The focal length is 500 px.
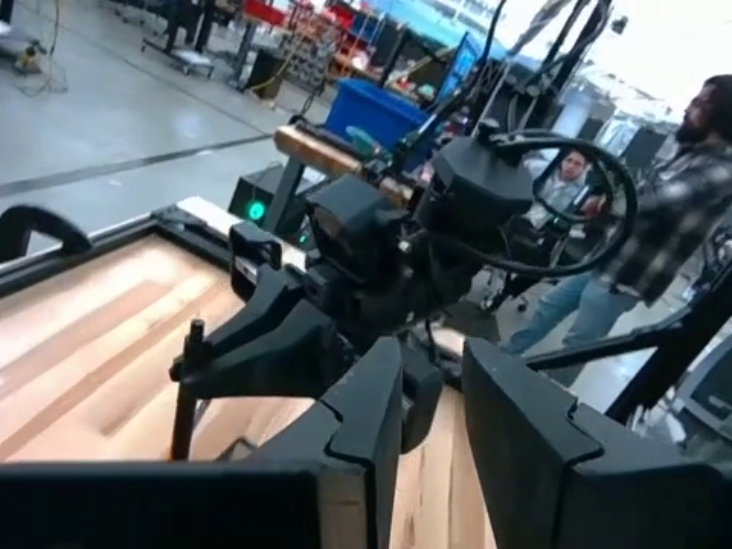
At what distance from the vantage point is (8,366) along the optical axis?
442 millimetres

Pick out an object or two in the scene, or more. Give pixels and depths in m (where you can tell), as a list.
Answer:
- plaid shirt (667, 200)
- blue bin (378, 110): 1.943 m

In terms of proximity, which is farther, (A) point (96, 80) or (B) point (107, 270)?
(A) point (96, 80)

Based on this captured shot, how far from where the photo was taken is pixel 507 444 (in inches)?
2.98

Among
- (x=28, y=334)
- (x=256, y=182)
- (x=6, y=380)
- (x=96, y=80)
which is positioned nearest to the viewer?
(x=6, y=380)

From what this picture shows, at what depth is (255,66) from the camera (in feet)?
18.468

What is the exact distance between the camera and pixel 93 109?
358.7 centimetres

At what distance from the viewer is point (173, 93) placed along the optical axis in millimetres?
4704

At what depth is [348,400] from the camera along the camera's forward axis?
7.5cm

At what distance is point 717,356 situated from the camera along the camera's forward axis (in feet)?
7.181

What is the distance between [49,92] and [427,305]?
13.453ft

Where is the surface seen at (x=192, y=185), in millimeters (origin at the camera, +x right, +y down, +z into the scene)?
(-1083, -560, 3173)

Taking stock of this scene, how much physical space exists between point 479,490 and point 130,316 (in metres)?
0.440

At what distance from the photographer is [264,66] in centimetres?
559.8

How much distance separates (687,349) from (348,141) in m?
1.559

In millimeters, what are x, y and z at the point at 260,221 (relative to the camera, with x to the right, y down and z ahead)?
(-449, -224, 2143)

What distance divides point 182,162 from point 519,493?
3668mm

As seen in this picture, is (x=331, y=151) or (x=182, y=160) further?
(x=182, y=160)
